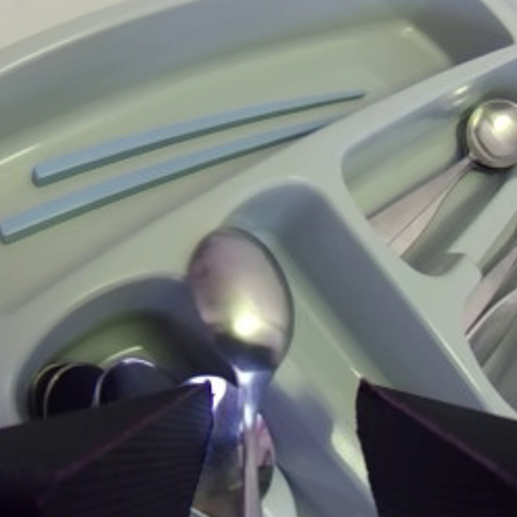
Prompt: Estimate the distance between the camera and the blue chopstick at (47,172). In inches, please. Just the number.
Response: 5.9

